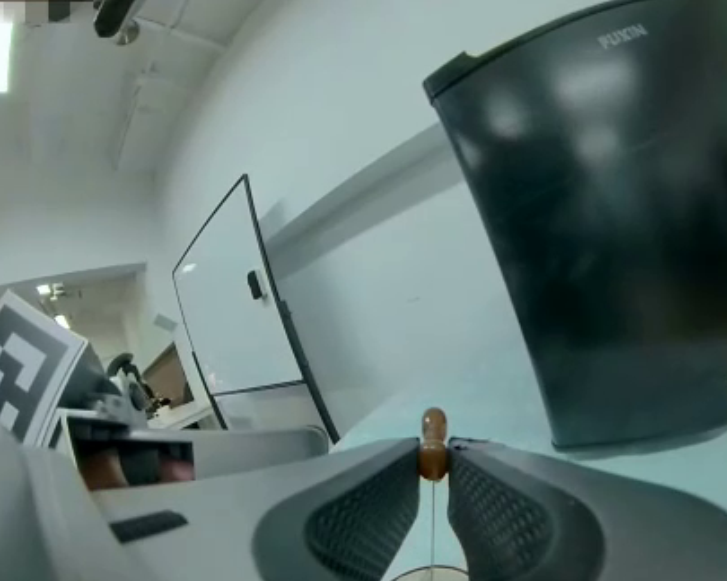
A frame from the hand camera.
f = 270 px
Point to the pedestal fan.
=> Can't see any pedestal fan.
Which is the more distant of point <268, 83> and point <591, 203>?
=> Point <268, 83>.
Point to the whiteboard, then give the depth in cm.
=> <245, 298>, 119 cm
